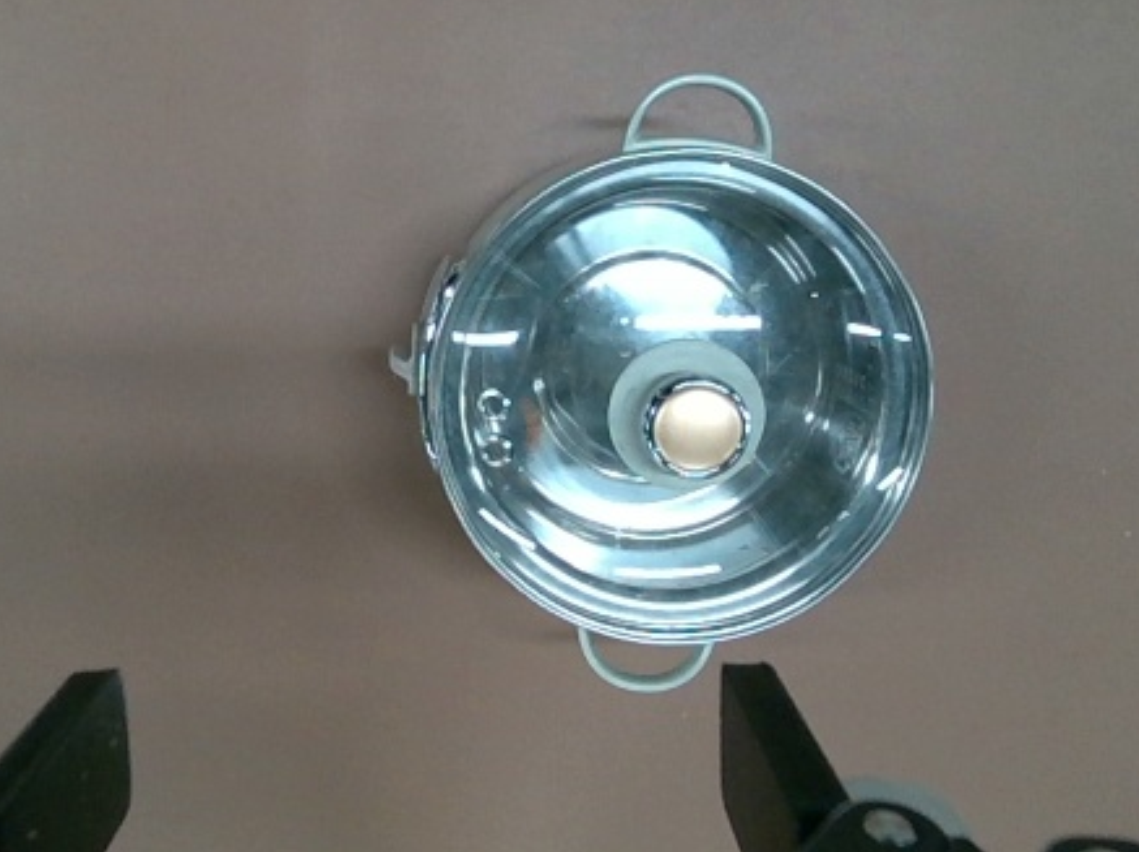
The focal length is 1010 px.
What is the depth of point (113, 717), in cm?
14.6
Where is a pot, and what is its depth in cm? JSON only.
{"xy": [668, 366], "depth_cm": 44.2}
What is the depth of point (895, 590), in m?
0.627
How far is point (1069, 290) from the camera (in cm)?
60.5
